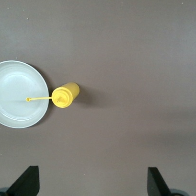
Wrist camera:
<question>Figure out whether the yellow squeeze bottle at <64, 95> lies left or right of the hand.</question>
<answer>From what I can see, left.</answer>
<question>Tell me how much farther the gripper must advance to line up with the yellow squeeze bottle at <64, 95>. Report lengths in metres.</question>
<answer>0.249 metres or so.</answer>
